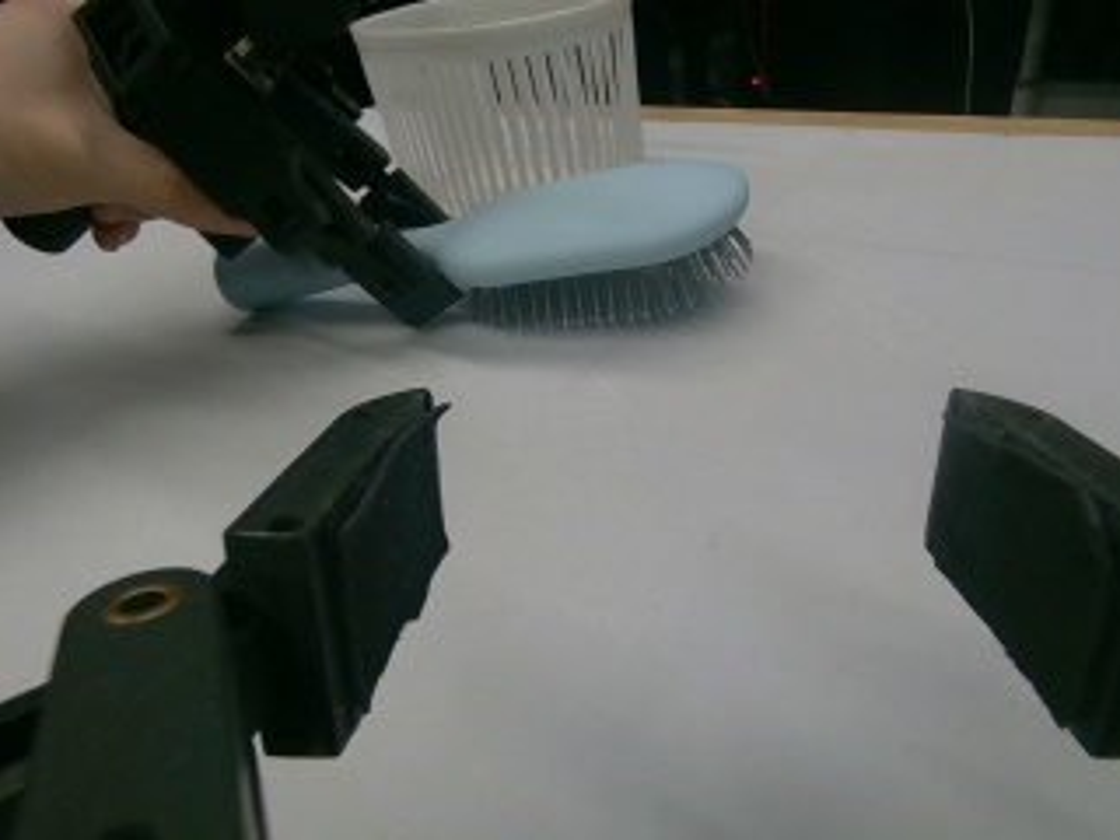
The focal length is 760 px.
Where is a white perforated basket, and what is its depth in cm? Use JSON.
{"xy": [498, 75], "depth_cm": 30.7}
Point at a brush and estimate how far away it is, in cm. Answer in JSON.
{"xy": [603, 250], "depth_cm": 24.0}
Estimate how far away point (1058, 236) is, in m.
0.29
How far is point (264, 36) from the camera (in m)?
0.22
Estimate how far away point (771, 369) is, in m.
0.24
